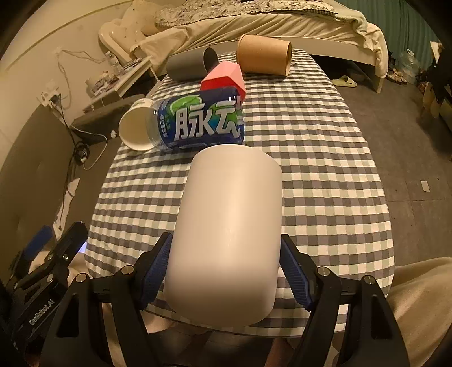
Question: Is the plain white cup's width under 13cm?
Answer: yes

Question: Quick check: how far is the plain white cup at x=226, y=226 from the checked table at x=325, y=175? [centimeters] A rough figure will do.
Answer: 13cm

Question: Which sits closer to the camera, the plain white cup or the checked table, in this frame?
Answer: the plain white cup

